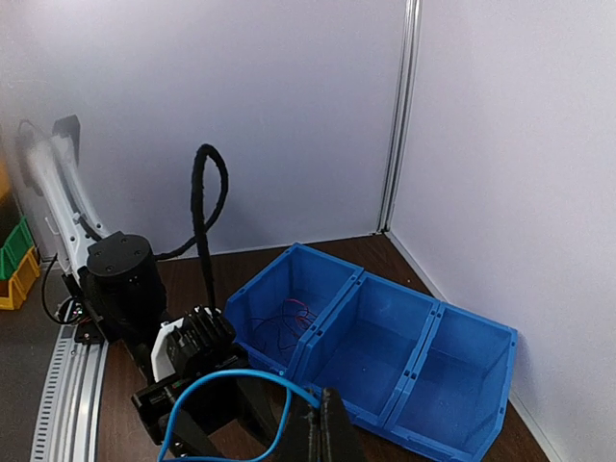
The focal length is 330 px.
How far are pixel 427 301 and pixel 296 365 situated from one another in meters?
0.251

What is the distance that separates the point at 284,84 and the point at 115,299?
1.977ft

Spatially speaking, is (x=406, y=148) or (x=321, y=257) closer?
(x=321, y=257)

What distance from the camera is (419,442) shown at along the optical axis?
0.372 metres

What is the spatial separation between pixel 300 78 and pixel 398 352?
2.000 ft

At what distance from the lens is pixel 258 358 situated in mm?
485

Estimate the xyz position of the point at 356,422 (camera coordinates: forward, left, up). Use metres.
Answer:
(0.421, -0.064, -0.284)

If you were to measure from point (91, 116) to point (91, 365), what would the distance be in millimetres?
516

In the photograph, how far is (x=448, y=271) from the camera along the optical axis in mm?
701

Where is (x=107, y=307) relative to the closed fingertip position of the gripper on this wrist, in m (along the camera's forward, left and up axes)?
(0.132, 0.168, -0.009)

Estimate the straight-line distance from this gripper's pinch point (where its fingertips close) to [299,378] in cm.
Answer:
39.7

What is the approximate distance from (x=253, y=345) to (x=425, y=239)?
0.481 metres

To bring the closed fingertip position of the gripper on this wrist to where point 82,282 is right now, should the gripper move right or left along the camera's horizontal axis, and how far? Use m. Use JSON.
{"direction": "left", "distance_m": 0.238}

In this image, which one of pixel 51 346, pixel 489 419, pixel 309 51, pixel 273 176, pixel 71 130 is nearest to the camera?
pixel 71 130

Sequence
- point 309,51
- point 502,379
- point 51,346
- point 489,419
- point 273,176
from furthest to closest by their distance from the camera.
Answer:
point 273,176 → point 309,51 → point 51,346 → point 502,379 → point 489,419

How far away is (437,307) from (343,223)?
456mm

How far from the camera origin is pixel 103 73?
539mm

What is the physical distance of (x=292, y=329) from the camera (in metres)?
0.605

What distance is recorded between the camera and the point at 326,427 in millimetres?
68

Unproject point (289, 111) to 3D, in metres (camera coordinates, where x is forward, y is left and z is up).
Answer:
(0.716, 0.054, 0.270)

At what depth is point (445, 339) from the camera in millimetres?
546

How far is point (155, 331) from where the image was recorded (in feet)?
0.816

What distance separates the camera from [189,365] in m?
0.169

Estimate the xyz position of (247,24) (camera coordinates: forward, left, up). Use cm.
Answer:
(58.3, 13.6, 42.7)

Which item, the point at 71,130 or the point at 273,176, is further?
the point at 273,176

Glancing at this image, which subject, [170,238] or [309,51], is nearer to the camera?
[309,51]

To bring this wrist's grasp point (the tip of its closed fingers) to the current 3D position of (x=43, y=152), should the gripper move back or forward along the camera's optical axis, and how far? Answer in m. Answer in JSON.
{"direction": "forward", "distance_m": 0.193}
